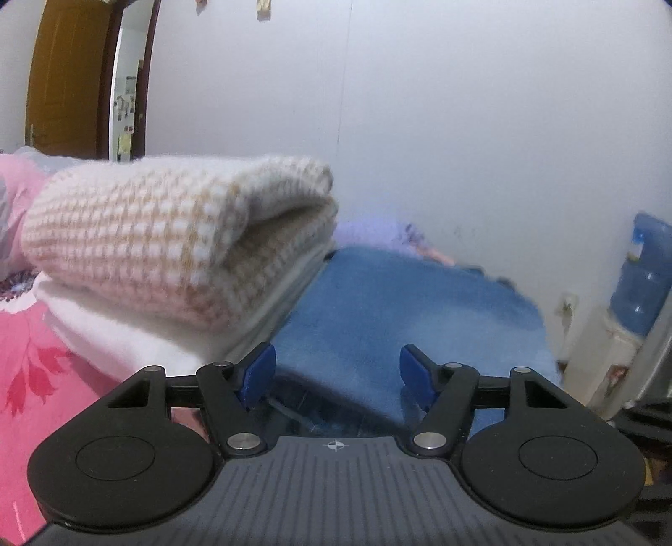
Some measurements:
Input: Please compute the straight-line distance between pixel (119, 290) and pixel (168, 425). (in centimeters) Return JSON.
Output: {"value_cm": 14.0}
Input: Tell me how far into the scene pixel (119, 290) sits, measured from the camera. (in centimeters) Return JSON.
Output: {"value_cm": 16.2}
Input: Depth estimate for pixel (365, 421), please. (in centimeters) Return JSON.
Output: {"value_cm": 17.4}
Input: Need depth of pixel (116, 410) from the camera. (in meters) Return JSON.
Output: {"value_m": 0.063}
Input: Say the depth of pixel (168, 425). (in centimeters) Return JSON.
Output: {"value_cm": 6.2}
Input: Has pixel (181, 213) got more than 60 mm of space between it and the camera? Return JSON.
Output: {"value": true}
